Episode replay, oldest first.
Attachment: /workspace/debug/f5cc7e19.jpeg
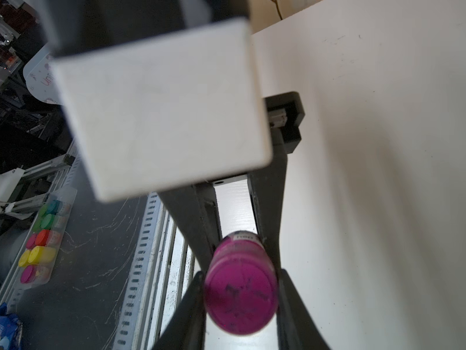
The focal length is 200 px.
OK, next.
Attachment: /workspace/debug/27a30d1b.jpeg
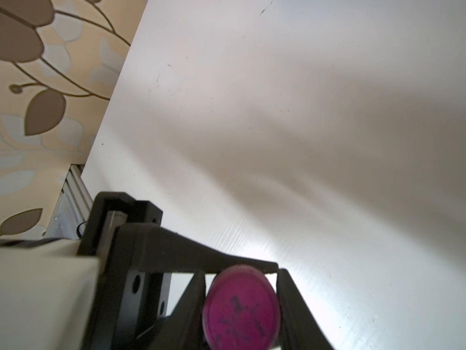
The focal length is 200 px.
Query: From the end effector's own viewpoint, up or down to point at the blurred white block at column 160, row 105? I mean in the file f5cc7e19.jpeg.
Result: up
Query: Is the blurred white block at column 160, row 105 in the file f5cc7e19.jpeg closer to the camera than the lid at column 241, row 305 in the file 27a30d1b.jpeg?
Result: yep
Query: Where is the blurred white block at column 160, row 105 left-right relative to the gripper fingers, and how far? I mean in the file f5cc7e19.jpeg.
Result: left: 17 millimeters
